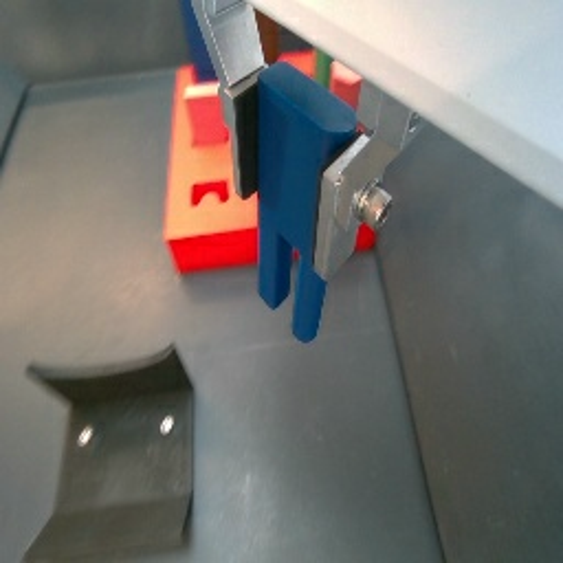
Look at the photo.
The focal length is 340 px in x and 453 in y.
Would point [126, 124] be farther from the viewpoint than point [539, 330]?
=> yes
How much more depth does point [126, 414] have than point [537, 399]? Answer in a sentence.
=> Relative to the camera, point [126, 414] is deeper than point [537, 399] by 8 centimetres.
point [403, 71] vs point [227, 374], which is further away
Answer in a sentence.
=> Of the two, point [403, 71] and point [227, 374], the farther is point [227, 374].
Any idea how far point [537, 399] is from point [126, 124]? Answer in a sentence.
=> In the real scene, point [537, 399] and point [126, 124] are separated by 54 centimetres, point to point.
How far is point [403, 71] from point [227, 374]? Answer in a sentence.
=> From point [403, 71] to point [227, 374] it is 30 centimetres.
